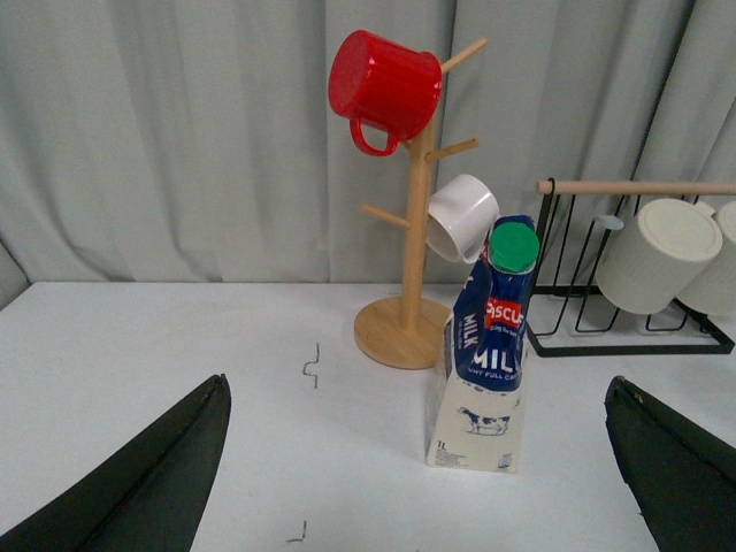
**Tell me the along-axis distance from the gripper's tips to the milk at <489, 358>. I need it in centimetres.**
About 15 cm along the axis.

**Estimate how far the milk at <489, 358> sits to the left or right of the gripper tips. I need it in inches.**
I'd say 3 in to the right.

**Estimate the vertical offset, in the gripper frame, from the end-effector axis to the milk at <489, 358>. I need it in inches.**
Move the gripper 5 in down.

